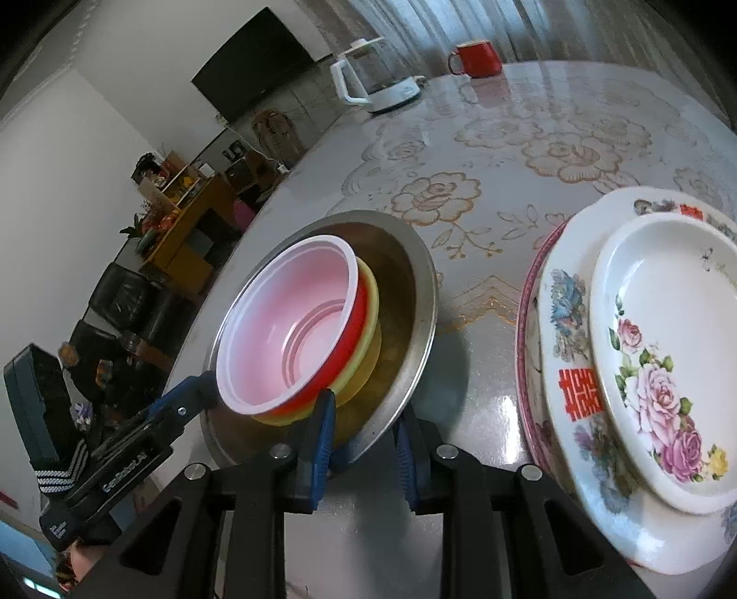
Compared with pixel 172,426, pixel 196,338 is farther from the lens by 0.21 m.
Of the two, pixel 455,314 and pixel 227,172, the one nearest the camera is pixel 455,314.
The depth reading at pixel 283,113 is 1.71 m.
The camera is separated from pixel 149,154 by 1.95 m.
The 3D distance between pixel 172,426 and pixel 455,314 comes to 0.19 m.
